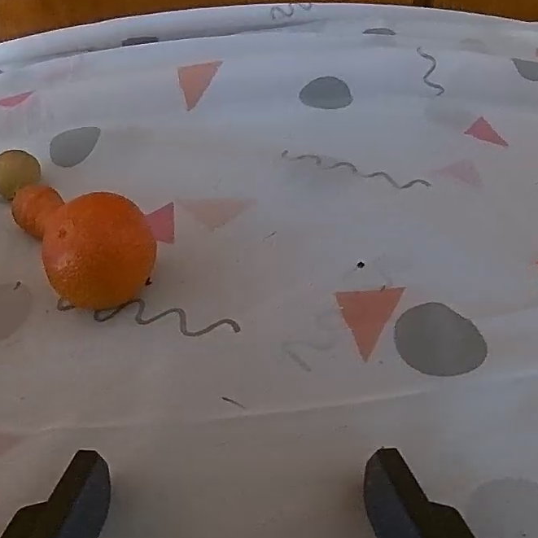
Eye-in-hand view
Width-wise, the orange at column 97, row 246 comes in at 4 centimeters.
